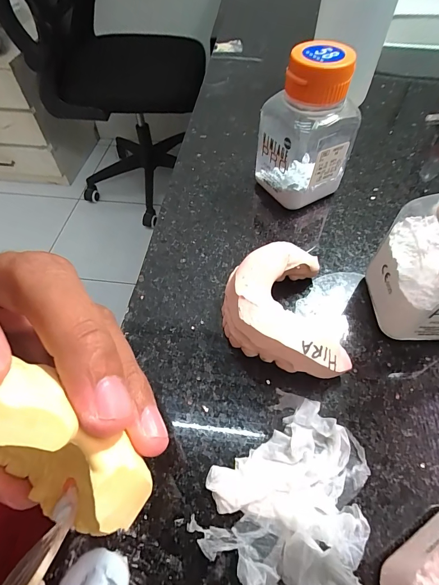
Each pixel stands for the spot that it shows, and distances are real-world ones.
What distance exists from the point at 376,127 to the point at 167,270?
19.9 cm

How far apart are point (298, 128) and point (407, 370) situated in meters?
0.120

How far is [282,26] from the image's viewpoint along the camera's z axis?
246 mm

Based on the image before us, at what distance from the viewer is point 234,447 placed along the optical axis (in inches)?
4.78

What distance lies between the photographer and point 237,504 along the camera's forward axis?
0.109 meters

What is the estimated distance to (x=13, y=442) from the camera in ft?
0.217

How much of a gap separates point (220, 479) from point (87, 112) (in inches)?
44.33

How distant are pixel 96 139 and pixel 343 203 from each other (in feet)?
5.985

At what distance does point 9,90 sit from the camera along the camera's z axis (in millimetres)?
1154

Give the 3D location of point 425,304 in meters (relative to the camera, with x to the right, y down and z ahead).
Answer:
(0.077, 0.004, 0.121)

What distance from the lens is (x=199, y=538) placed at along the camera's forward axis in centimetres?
10.6

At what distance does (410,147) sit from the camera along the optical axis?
223 millimetres

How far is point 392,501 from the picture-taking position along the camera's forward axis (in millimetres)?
111

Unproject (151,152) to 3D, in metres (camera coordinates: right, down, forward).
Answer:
(-0.298, -0.614, 1.424)

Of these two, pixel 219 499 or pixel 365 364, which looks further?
pixel 365 364

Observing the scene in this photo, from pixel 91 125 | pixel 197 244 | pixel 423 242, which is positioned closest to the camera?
pixel 423 242

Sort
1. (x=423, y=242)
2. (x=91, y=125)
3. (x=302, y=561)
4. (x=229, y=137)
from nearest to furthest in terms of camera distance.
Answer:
(x=302, y=561) < (x=423, y=242) < (x=229, y=137) < (x=91, y=125)

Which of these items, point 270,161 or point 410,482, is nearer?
point 410,482

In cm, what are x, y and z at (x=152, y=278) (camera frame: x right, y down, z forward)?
(-3.4, -0.7, 16.5)

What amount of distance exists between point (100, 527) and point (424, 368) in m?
0.131

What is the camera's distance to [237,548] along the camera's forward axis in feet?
0.342

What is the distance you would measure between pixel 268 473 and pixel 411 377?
0.072 m

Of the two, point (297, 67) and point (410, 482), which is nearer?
point (410, 482)
